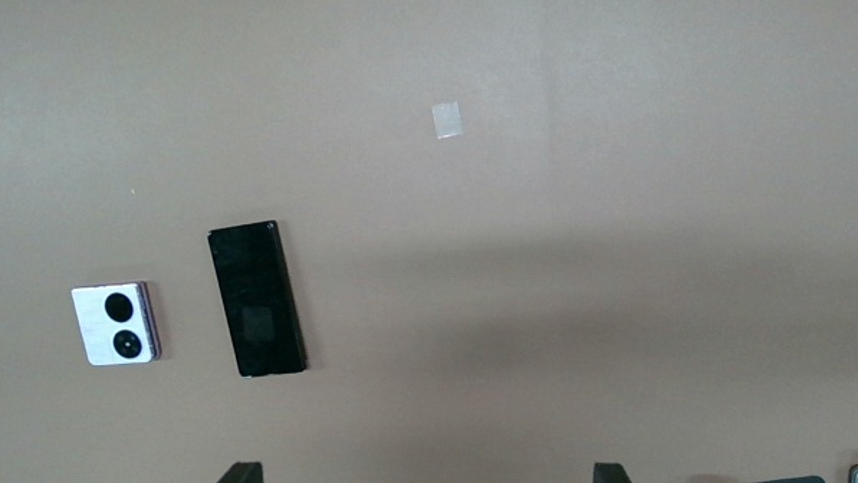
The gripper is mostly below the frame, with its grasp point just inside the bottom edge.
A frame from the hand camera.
Give the along-axis distance from the fingertip plane to the black phone at <253, 281>. (in inches) 15.6
Is the black phone at <253, 281> on the left or right of the gripper as seen in the photo? left
How far up or down in the gripper frame must the TCP shift to be aligned with the black phone at <253, 281> (inches)? up 0.5
